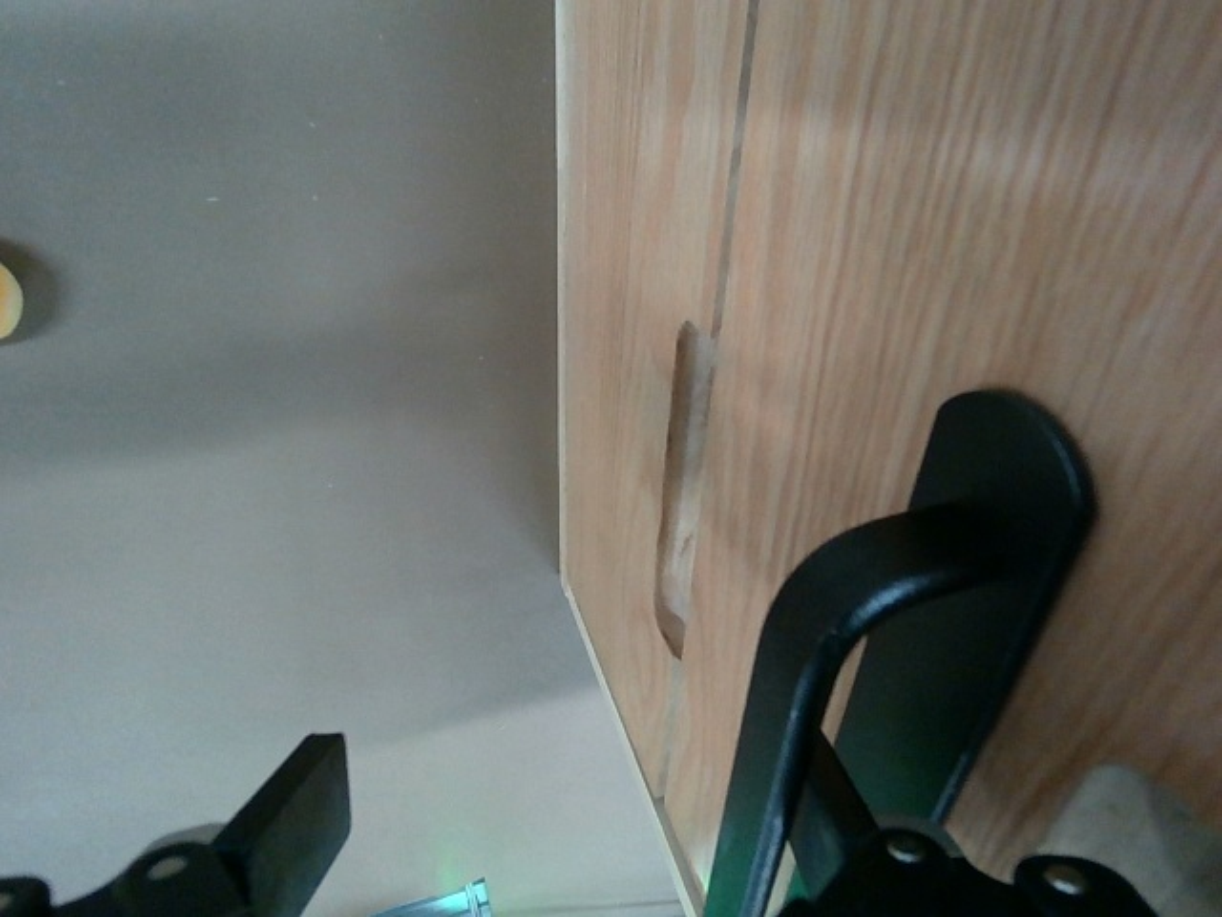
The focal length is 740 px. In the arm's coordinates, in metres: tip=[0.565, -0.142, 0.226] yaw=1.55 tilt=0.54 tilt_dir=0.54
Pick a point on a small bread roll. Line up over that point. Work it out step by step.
Small bread roll: pixel (10, 291)
Spot straight below the gripper: (434, 315)
Offset right in the picture ≈ -0.149 m
Offset up in the picture ≈ 0.038 m
Picture right, in the arm's axes = (cos(yaw), sin(yaw)) = (cos(1.55), sin(1.55)) = (0.021, 1.000)
Picture up, in the arm's axes = (-sin(yaw), cos(yaw)) = (-1.000, 0.021)
Move = offset right × picture right + offset up × picture up = -0.149 × (0.021, 1.000) + 0.038 × (-1.000, 0.021) = (-0.041, -0.148) m
Goal = tip + move = (0.565, -0.142) + (-0.041, -0.148) = (0.524, -0.290) m
Length of the move = √((-0.041)² + (-0.148)²) = 0.154 m
Lined up already (within 0.02 m)? 0.154 ≥ 0.02, so no
